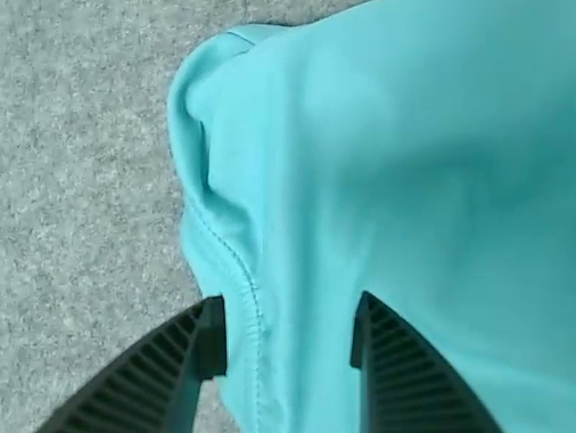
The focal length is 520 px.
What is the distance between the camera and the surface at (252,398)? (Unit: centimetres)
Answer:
Around 17.3 centimetres.
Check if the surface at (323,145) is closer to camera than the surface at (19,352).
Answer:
yes
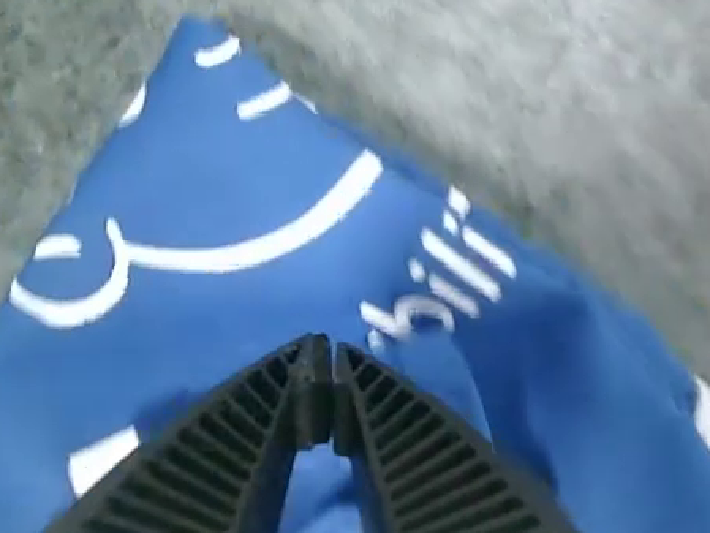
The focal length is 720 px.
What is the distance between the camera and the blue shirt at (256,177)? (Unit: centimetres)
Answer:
Around 15.3 centimetres.
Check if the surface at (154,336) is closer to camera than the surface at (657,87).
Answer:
yes
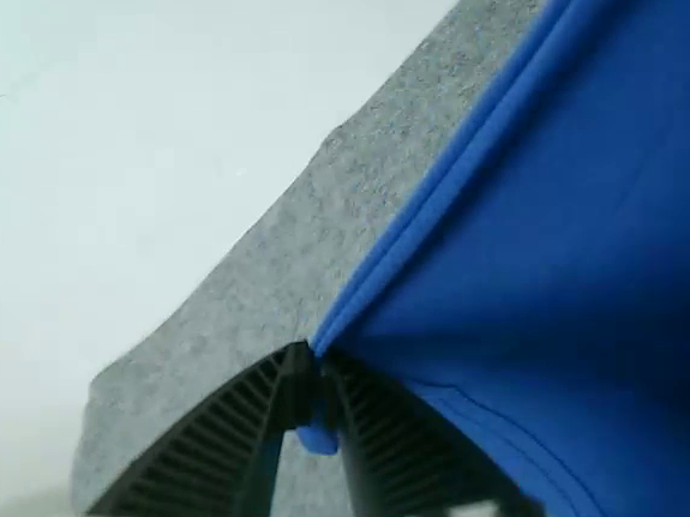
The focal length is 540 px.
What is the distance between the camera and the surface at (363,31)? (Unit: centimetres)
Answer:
Around 27.8 centimetres.
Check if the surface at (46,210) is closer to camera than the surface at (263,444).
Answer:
no
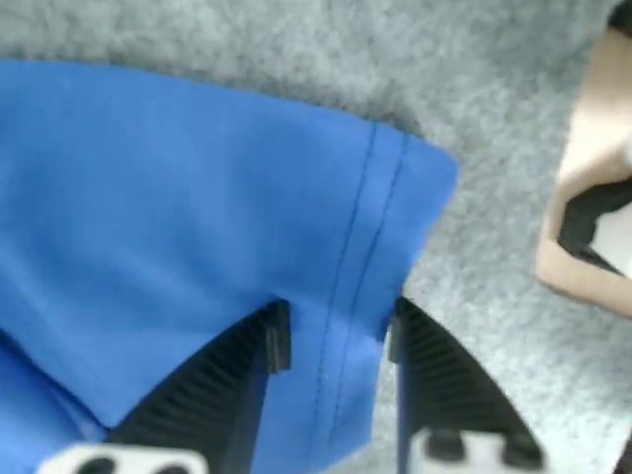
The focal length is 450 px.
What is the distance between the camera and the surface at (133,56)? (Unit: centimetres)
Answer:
Around 11.5 centimetres.
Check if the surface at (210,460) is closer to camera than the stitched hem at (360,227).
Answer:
yes
